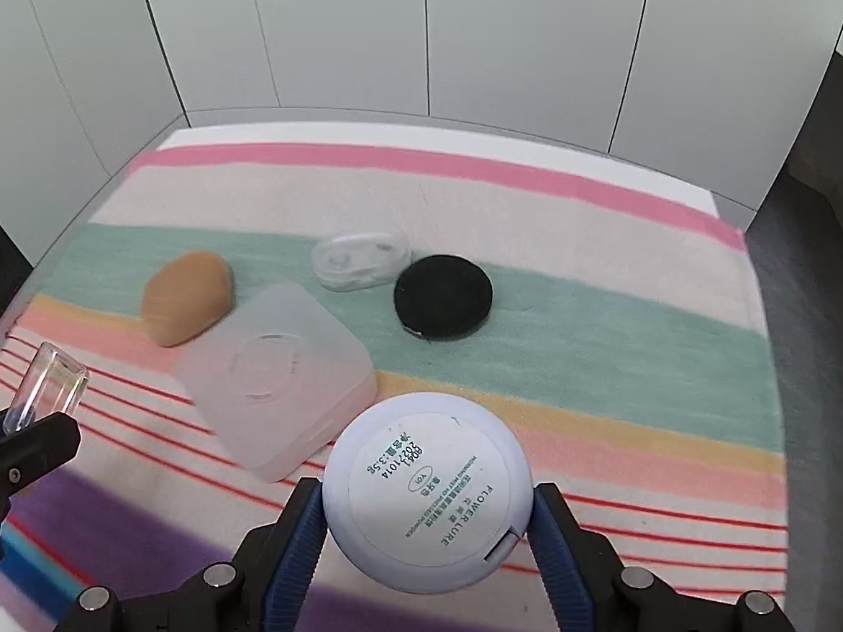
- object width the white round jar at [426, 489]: 2.2 in
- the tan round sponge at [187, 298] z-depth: 9.3 in
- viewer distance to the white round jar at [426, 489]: 4.4 in
